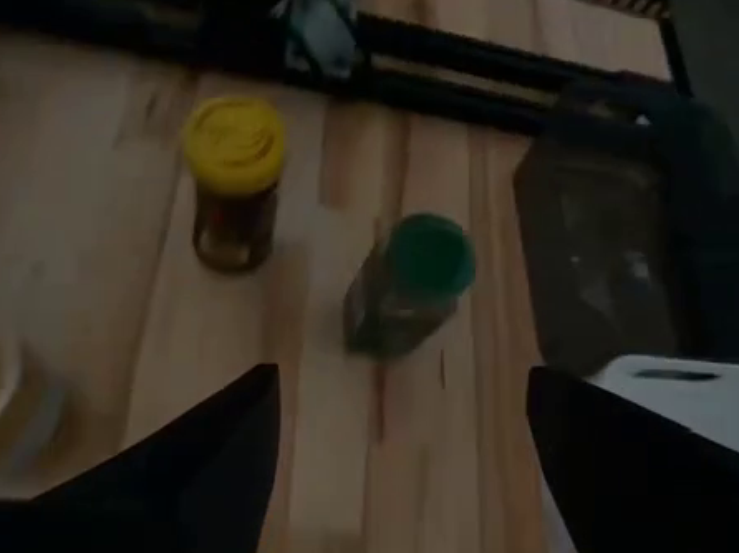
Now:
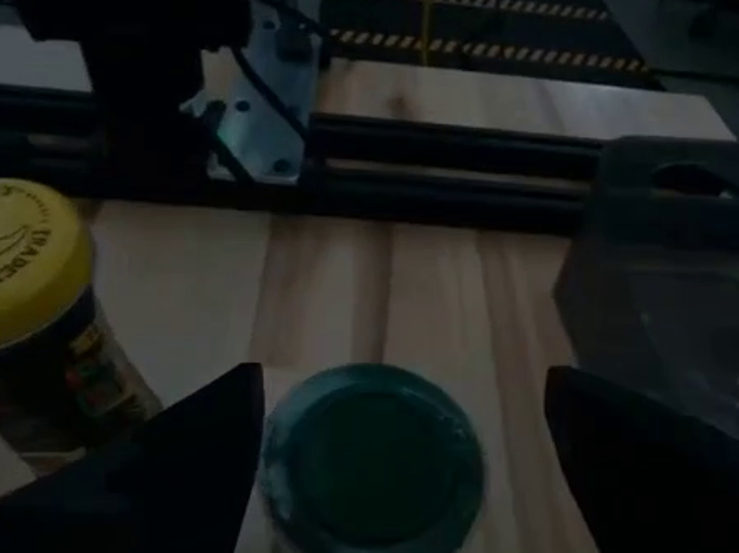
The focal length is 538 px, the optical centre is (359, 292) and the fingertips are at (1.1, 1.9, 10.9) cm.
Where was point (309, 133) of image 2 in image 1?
[357, 31]
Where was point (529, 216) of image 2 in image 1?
[506, 118]
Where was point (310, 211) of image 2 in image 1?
[353, 94]
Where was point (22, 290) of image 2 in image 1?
[265, 167]
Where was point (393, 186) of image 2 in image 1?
[416, 84]
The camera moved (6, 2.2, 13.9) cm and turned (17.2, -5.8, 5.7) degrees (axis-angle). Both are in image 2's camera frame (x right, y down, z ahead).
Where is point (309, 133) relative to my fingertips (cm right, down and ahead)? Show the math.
Same point in image 1: (357, 31)
Lens distortion: small
Without the rotation = (357, 31) rotated by (-17.2, 5.8, -5.7) degrees = (394, 208)
Parallax in x = 394 - 309 = 85 px
Pixels from centre = 394 - 359 = 35 px
Depth = (focal length · move right - pixels from centre · move ahead) / parallax = (538 · 6 - 35 · 13.9) / 85 = (3228 - 486.5) / 85 = 2741.5 / 85 = 32.3 cm
Right of the camera = (x - centre x) · depth / focal length = (309 - 359) · 32.3 / 538 = -3.0 cm
Down from the camera = (y - centre y) · depth / focal length = (133 - 292) · 32.3 / 538 = -9.5 cm
From the fingertips = (right, down, depth) - fingertips = (-3.0, -9.5, 32.3) - (1.1, 1.9, 10.9) = (-4.1, -11.4, 21.4) cm
Is that point where the fingertips would close? no
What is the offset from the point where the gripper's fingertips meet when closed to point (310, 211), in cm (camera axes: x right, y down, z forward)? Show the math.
Same point in image 1: (353, 94)
Lens distortion: small
Without the rotation = (353, 94) rotated by (-17.2, 5.8, -5.7) degrees = (396, 262)
Parallax in x = 396 - 310 = 86 px
Pixels from centre = 396 - 359 = 37 px
Depth = (focal length · move right - pixels from centre · move ahead) / parallax = (538 · 6 - 37 · 13.9) / 86 = (3228 - 514.3) / 86 = 2713.7 / 86 = 31.6 cm
Right of the camera = (x - centre x) · depth / focal length = (310 - 359) · 31.6 / 538 = -2.9 cm
Down from the camera = (y - centre y) · depth / focal length = (211 - 292) · 31.6 / 538 = -4.8 cm
From the fingertips = (right, down, depth) - fingertips = (-2.9, -4.8, 31.6) - (1.1, 1.9, 10.9) = (-4.0, -6.7, 20.7) cm
Is that point where the fingertips would close? no
